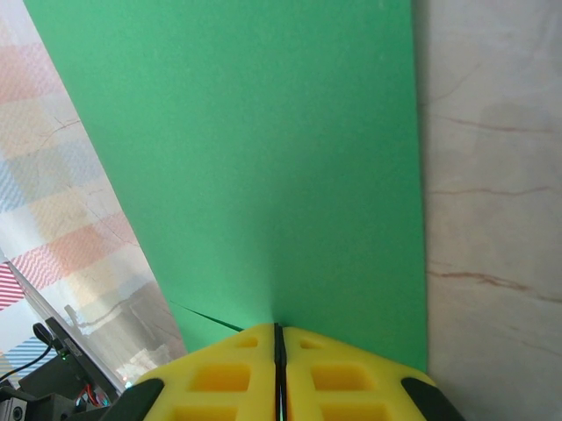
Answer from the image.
How far above or below the gripper's pointing line is the sheet at 264,158 in the wrist camera image?
A. down: 53 mm B. up: 53 mm
B
What lateral correction lines the TCP up with the sheet at 264,158?
Left: 4 mm.
